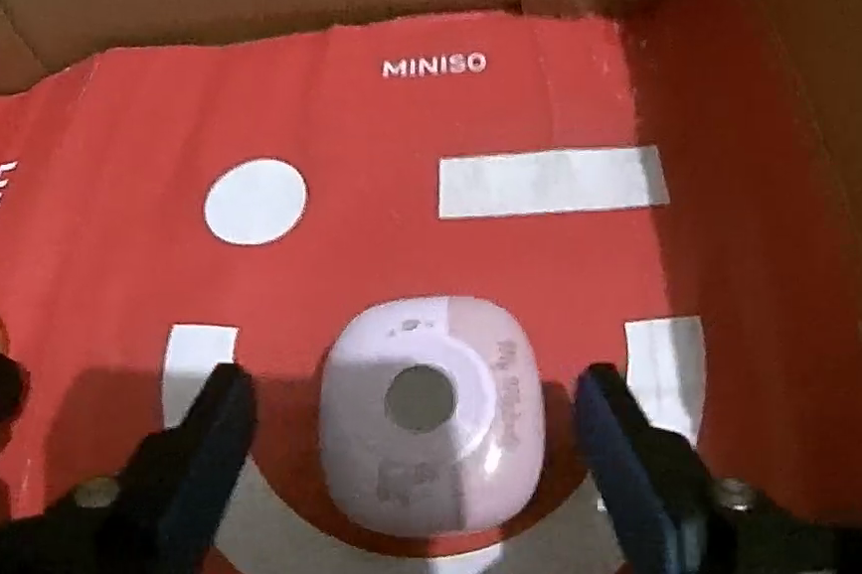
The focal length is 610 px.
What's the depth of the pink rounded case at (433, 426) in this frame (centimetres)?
About 10.7cm.
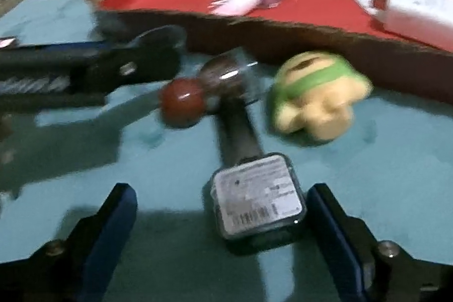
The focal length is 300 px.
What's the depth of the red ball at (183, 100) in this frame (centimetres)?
About 15.4cm.
